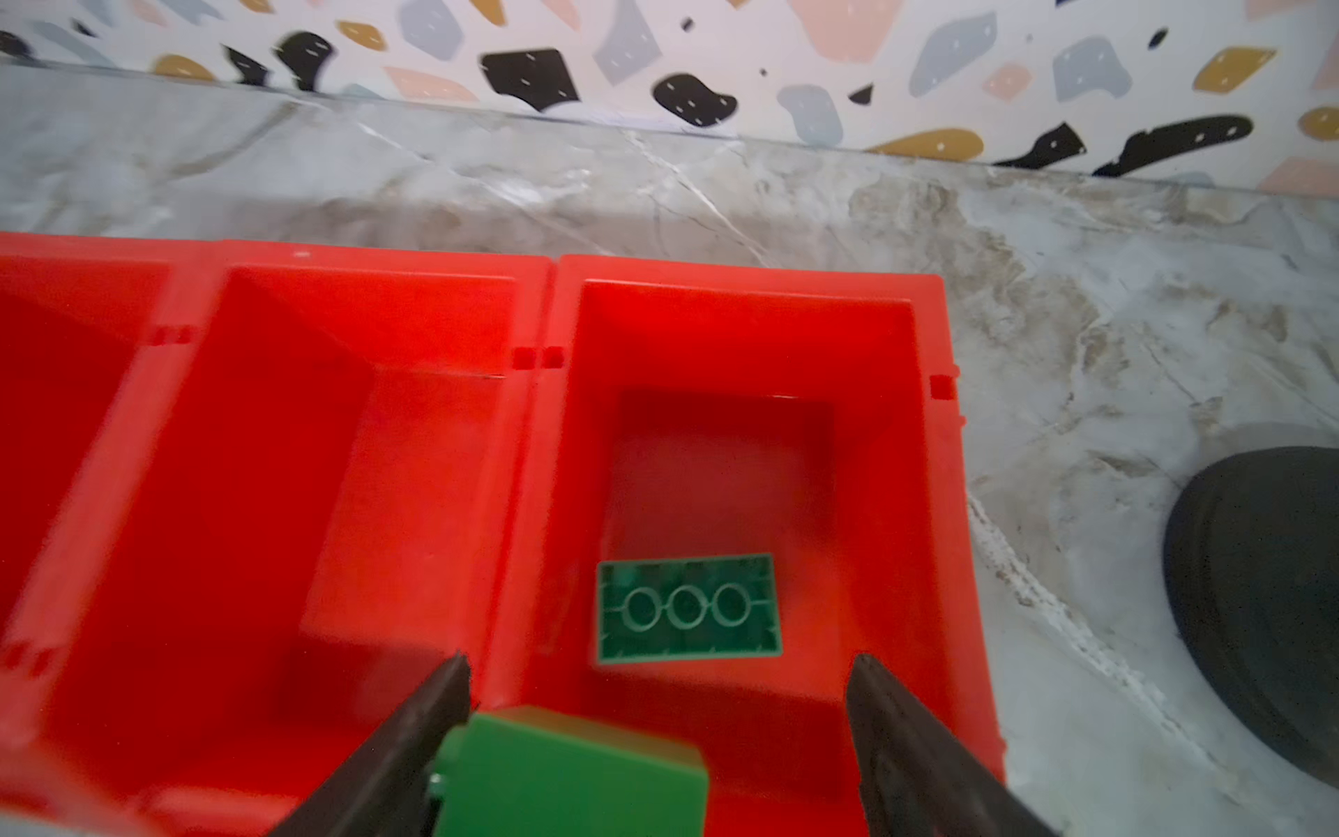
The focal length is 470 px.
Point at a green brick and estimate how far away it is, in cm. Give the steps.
Pixel: (685, 608)
Opposite edges: (597, 613), (777, 604)
Apparent size = sqrt((777 - 597)**2 + (613 - 604)**2) = 180 px
Actual size ~ 6.3 cm
Distance = focal length * actual size / apparent size = 470 * 6.3 / 180 = 16.4 cm
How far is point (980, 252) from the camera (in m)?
0.23
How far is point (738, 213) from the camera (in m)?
0.25
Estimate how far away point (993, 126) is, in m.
0.25
